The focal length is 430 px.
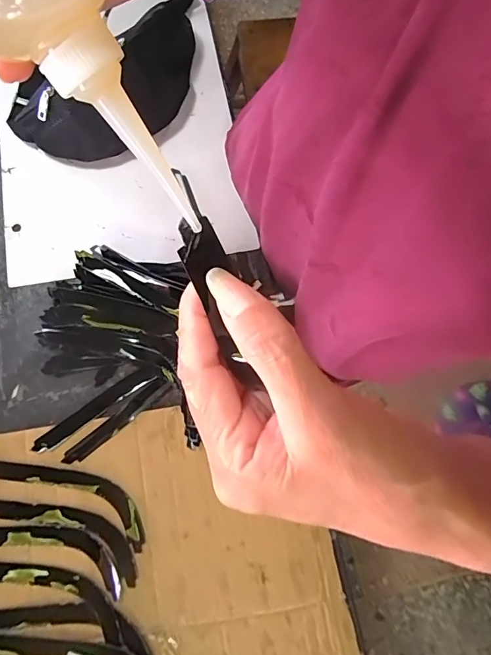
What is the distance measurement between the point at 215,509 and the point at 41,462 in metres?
0.198

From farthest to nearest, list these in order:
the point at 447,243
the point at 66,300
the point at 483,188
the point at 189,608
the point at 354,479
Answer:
the point at 189,608
the point at 66,300
the point at 447,243
the point at 483,188
the point at 354,479

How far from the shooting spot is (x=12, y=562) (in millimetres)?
500

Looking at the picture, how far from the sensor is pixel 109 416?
52.2cm

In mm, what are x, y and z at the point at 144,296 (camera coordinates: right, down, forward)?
(-121, -40, 500)

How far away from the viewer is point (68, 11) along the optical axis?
0.110m

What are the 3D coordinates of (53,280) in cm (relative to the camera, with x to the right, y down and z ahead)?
(-24.2, -6.0, 51.3)

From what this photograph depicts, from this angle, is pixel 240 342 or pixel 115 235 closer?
pixel 240 342

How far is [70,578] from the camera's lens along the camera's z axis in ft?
1.674

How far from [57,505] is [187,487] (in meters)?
0.142

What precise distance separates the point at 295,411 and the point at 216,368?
0.106ft

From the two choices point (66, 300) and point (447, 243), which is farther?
point (66, 300)

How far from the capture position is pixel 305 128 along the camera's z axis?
29.5 centimetres

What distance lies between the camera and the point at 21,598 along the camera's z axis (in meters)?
0.501

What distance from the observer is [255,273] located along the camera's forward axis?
568 millimetres

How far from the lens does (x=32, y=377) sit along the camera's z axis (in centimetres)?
50.9

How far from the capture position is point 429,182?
24.9cm

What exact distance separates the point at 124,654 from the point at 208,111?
0.625 metres

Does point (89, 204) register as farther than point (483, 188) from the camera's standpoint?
Yes

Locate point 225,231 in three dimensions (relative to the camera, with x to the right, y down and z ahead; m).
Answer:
(-0.030, -0.128, 0.554)

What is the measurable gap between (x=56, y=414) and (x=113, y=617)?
8.05 inches

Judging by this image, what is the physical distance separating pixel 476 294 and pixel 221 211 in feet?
1.137

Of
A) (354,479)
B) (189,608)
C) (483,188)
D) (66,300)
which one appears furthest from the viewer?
(189,608)
